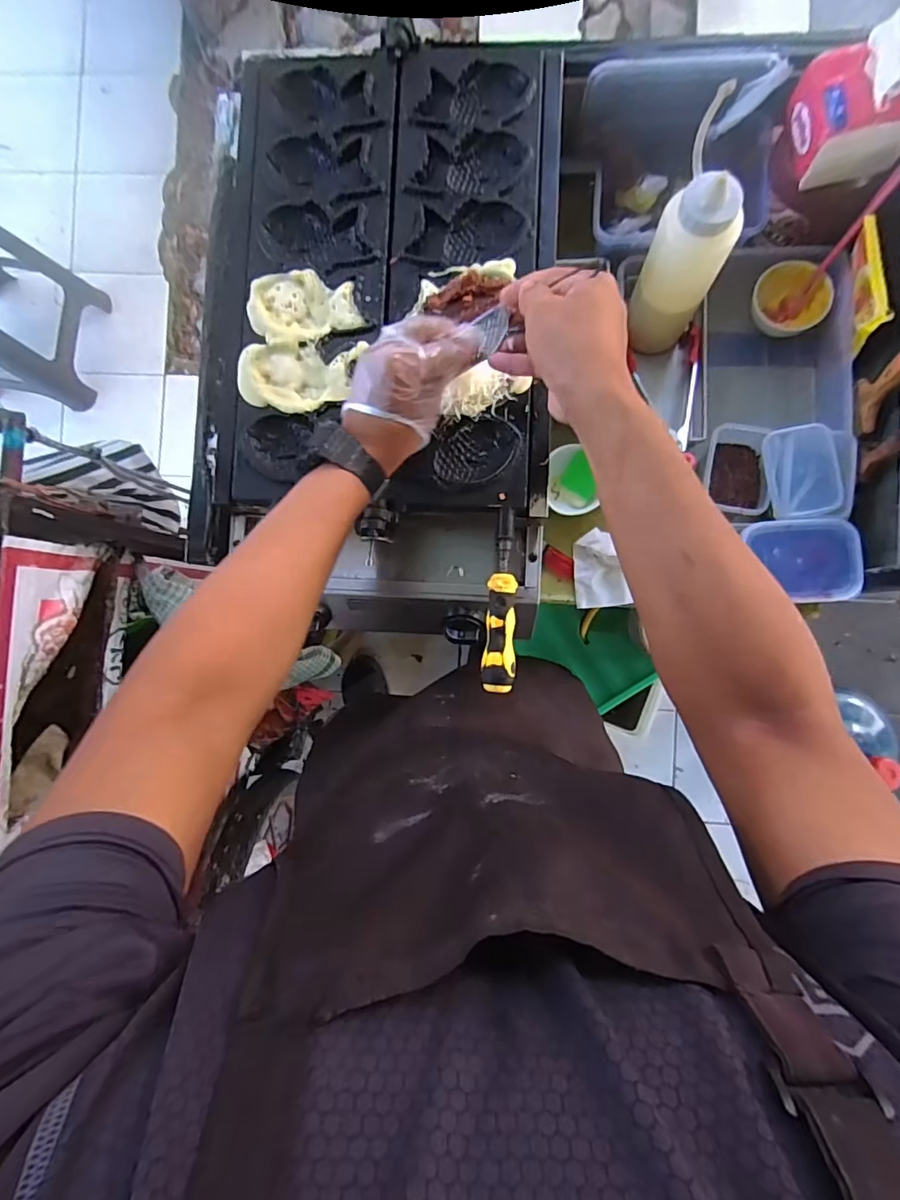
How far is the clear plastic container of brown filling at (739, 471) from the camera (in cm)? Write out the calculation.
Edge pixels: (735, 423), (735, 518)
Actual span parallel to the image plane ≈ 11.8 cm
Span in the image = 518 - 423 = 95 px
Focal length ≈ 520 px
Distance from the camera = focal length · actual span / span in the image = 520 · 11.8 / 95 = 64.6 cm
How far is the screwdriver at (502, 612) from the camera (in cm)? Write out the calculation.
Edge pixels: (503, 507), (496, 694)
Actual span parallel to the image plane ≈ 19.5 cm
Span in the image = √((503 - 496)² + (694 - 507)²) = 187 px
Distance from the camera = focal length · actual span / span in the image = 520 · 19.5 / 187 = 54.2 cm
